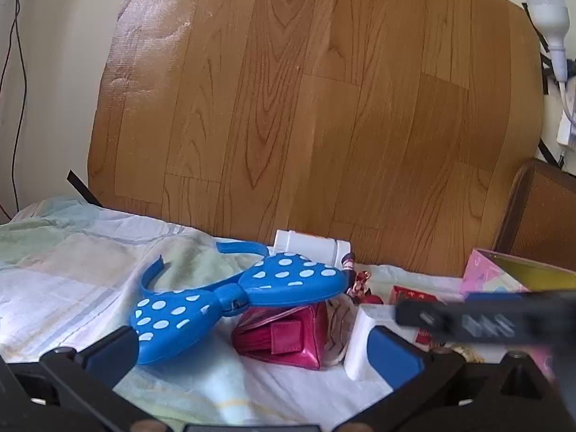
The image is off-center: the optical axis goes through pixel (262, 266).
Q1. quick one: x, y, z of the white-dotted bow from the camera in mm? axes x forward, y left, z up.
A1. [234, 26, -40]

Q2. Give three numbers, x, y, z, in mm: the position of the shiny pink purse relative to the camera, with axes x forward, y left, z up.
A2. [253, -27, -66]

